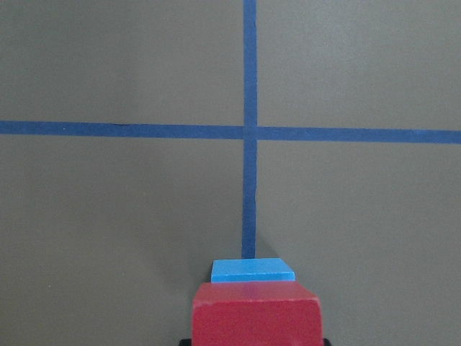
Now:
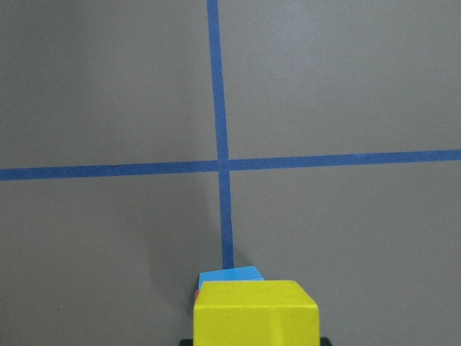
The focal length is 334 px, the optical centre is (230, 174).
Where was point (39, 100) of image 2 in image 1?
[41, 44]
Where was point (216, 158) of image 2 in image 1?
[242, 123]
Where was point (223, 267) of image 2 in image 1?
[242, 255]
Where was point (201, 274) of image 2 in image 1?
[215, 262]
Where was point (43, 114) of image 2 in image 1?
[44, 61]
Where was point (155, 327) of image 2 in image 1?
[157, 320]
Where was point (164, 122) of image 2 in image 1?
[183, 78]
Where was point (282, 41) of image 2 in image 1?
out of view
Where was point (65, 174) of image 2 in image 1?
[64, 131]
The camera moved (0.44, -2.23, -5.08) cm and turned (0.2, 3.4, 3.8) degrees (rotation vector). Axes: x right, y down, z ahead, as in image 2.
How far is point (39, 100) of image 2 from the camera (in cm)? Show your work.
Match in image 1: (41, 44)
Lens distortion: small
Corrected for the turn = (41, 44) rotated by (-0.2, -3.4, -3.8) degrees = (6, 54)
Shift in y = 54 - 100 = -46 px
Pixels from centre = 54 - 174 = -120 px
Depth = (focal length * move down - pixels from centre * move ahead) / shift = (334 * (-2.23) - (-120) * (-5.08)) / (-46) = (-744.82 - 609.6) / (-46) = -1354.42 / (-46) = 29.4 cm
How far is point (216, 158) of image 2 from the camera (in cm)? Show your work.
Match in image 1: (242, 123)
Lens distortion: small
Corrected for the turn = (242, 123) rotated by (-0.2, -3.4, -3.8) degrees = (219, 124)
Shift in y = 124 - 158 = -34 px
Pixels from centre = 124 - 174 = -50 px
Depth = (focal length * move down - pixels from centre * move ahead) / shift = (334 * (-2.23) - (-50) * (-5.08)) / (-34) = (-744.82 - 254) / (-34) = -998.82 / (-34) = 29.4 cm
